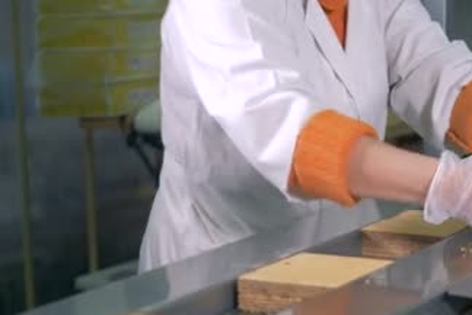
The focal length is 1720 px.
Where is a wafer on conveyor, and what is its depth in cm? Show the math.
Pixel: (299, 280)
Endpoints: (238, 296), (388, 261)
Apparent size = √((388 − 238)² + (296 − 261)²) = 154 px
True size ≈ 16.1 cm
Depth = focal length × true size / apparent size = 1720 × 16.1 / 154 = 179.8 cm
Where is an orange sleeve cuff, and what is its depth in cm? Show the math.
Pixel: (327, 156)
Endpoints: (312, 196), (341, 114)
Apparent size = √((341 − 312)² + (196 − 114)²) = 87 px
True size ≈ 9.9 cm
Depth = focal length × true size / apparent size = 1720 × 9.9 / 87 = 195.7 cm
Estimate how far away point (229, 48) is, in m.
2.02
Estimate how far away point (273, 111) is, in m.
1.99
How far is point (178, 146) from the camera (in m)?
2.30
